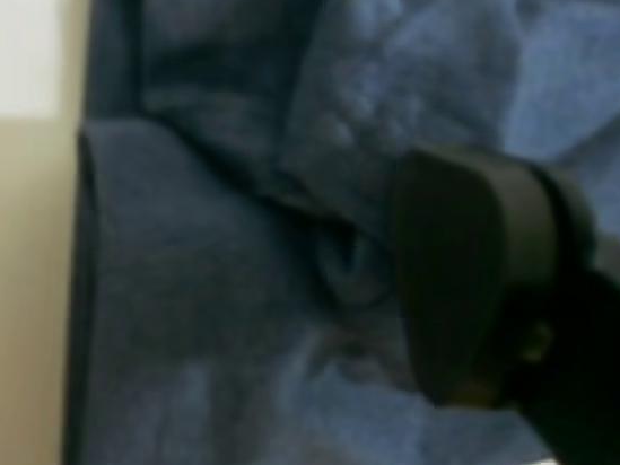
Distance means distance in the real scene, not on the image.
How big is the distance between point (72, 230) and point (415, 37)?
8.6cm

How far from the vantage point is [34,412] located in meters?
0.140

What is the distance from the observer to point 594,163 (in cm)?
14.7

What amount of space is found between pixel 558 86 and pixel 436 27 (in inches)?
1.70

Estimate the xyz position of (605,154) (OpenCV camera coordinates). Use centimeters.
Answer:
(6.3, -1.7, 14.8)

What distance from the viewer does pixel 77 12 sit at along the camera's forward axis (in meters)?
0.137

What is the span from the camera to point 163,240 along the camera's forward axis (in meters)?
0.112

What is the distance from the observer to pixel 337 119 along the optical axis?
10.9cm

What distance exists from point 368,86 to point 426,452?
9.4cm

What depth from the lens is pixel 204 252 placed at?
0.116 metres

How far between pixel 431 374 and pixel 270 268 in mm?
39

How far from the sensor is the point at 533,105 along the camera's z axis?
5.54 inches

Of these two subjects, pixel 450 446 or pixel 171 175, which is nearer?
pixel 171 175

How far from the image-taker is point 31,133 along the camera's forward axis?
0.135 m

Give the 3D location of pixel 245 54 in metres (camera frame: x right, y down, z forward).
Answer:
(-0.015, -0.040, 0.136)

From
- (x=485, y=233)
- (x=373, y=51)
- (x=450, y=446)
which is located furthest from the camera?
(x=450, y=446)

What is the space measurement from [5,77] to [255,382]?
0.089 m

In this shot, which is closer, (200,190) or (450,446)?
(200,190)

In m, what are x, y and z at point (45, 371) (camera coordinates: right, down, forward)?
(-0.064, 0.034, 0.141)

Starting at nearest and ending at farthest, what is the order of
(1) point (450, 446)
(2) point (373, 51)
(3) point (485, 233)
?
(3) point (485, 233) < (2) point (373, 51) < (1) point (450, 446)

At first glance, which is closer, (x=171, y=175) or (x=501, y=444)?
(x=171, y=175)

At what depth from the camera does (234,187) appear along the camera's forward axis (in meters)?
0.117

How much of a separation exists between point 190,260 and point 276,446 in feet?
0.141
